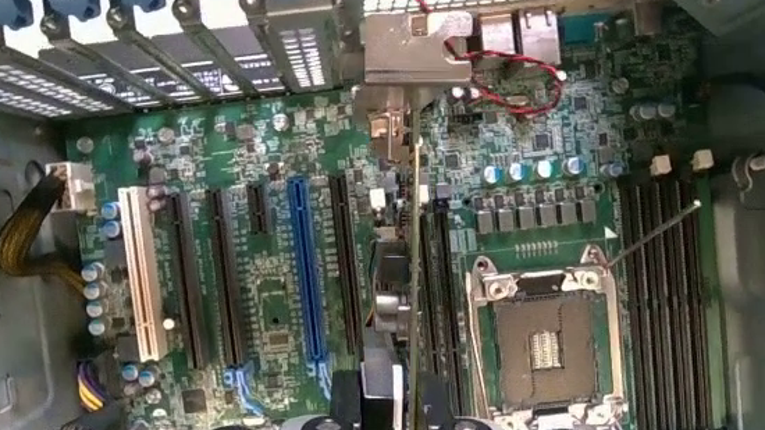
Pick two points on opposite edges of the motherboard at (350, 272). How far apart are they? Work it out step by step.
Physical size ≈ 31.7 cm
Endpoints: (85, 292), (712, 247)
Size in pixels = √((712 - 85)² + (292 - 247)²) = 629 px
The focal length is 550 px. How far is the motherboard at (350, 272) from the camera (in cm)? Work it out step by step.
Depth = focal length · physical size / size in pixels = 550 · 31.7 / 629 = 27.7 cm
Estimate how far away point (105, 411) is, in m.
0.227
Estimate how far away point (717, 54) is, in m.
0.257
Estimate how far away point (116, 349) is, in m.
0.278
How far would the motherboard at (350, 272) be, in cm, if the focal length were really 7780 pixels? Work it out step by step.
Depth = focal length · physical size / size in pixels = 7780 · 31.7 / 629 = 392.1 cm
